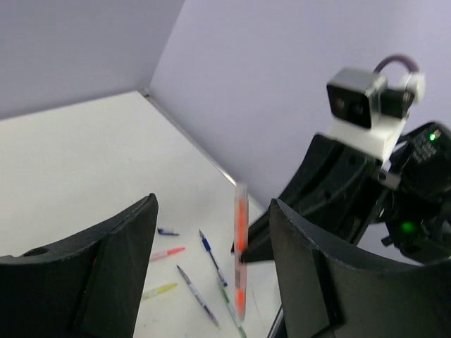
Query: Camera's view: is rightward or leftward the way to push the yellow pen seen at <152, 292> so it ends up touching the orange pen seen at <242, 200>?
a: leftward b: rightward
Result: b
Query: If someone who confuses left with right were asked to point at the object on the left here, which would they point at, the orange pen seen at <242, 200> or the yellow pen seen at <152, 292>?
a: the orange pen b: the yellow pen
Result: a
